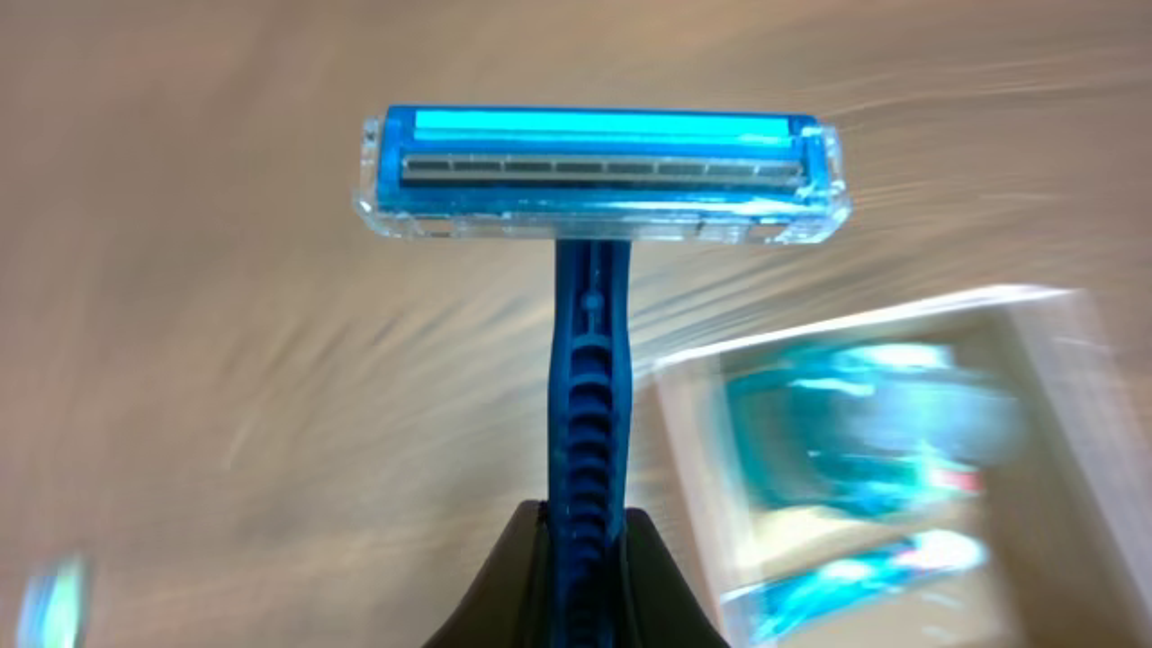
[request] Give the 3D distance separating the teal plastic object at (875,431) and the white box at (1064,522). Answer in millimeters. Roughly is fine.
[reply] 124 mm.
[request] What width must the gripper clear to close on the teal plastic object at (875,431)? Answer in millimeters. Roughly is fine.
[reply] 103 mm.
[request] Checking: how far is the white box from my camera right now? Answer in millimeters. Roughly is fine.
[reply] 347 mm.
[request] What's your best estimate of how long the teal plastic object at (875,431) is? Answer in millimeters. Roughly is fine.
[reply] 181 mm.
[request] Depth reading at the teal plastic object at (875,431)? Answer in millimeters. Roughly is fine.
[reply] 353 mm.
